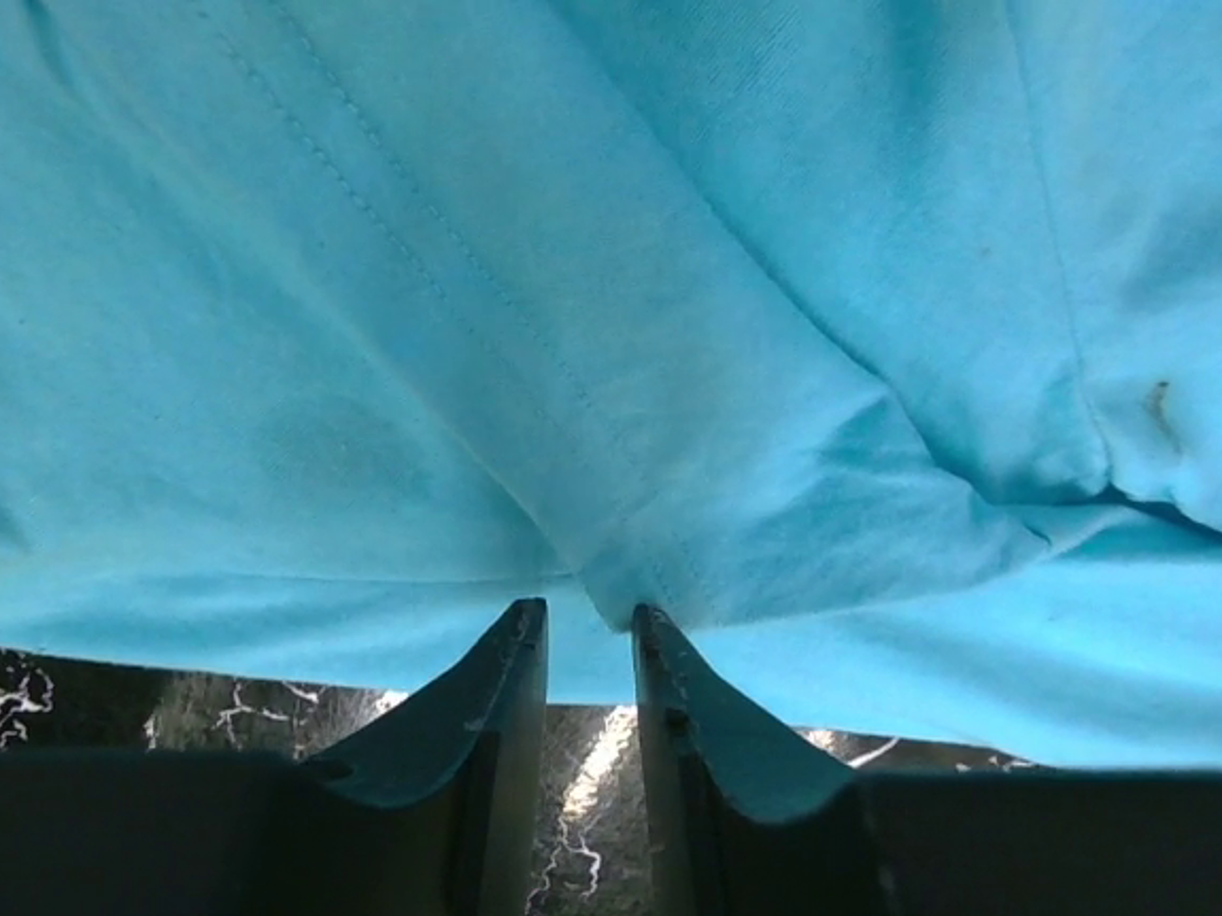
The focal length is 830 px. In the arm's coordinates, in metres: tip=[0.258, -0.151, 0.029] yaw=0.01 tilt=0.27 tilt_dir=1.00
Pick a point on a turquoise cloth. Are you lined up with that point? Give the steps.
Turquoise cloth: pixel (832, 330)
Spot straight below the gripper: (580, 578)
Offset right in the picture ≈ 0.043 m
Offset up in the picture ≈ 0.048 m
Picture right, in the arm's axes = (cos(yaw), sin(yaw)) = (cos(0.01), sin(0.01)) = (1.000, 0.010)
Picture up, in the arm's axes = (-sin(yaw), cos(yaw)) = (-0.010, 1.000)
Move = offset right * picture right + offset up * picture up = 0.043 * (1.000, 0.010) + 0.048 * (-0.010, 1.000) = (0.043, 0.048) m
New position = tip + move = (0.258, -0.151) + (0.043, 0.048) = (0.301, -0.103) m
Length of the move = sqrt(0.043^2 + 0.048^2) = 0.064 m
Lined up (within 0.02 m)? 0.064 >= 0.02, so no
